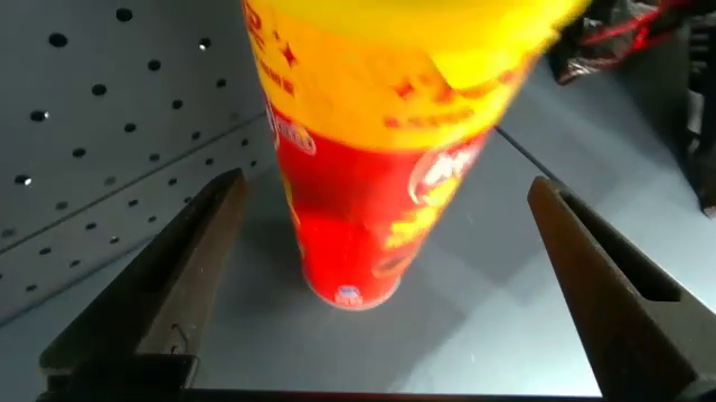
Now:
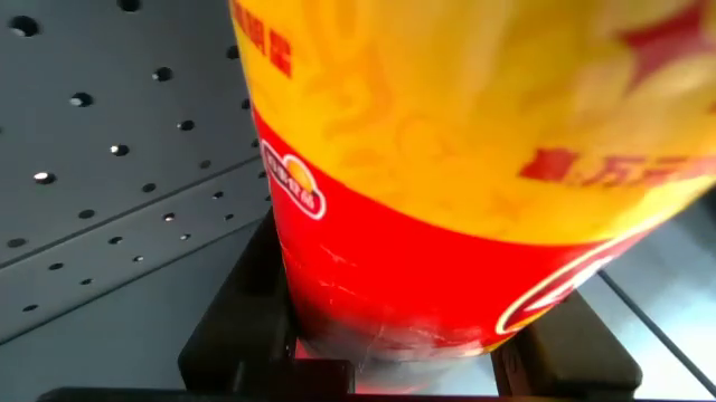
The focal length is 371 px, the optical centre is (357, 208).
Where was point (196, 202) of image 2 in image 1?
[192, 168]
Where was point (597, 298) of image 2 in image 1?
hidden
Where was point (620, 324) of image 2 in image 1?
hidden
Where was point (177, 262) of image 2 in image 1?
hidden
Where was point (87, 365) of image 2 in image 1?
hidden
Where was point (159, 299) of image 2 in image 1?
hidden
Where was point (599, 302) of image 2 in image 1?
hidden
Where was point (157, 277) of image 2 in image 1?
hidden
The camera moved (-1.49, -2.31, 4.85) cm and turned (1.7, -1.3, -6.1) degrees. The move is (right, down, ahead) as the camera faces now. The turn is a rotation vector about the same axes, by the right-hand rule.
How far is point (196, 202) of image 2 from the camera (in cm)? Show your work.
Match in image 1: (192, 168)
Lens distortion: small
With the camera's turn undone = (192, 168) rotated by (-1.7, 1.3, 6.1) degrees = (207, 163)
Shift in y = 163 − 202 = -39 px
Pixels from centre = 163 − 208 = -45 px
Depth = (focal length × move down − pixels from centre × move ahead) / shift = (371 × (-2.31) − (-45) × 4.85) / (-39) = (-857.01 − (-218.25)) / (-39) = -638.76 / (-39) = 16.4 cm
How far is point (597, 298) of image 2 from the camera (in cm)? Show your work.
Match in image 1: hidden, so can't triangulate
Depth by eye ≈ 21.1 cm
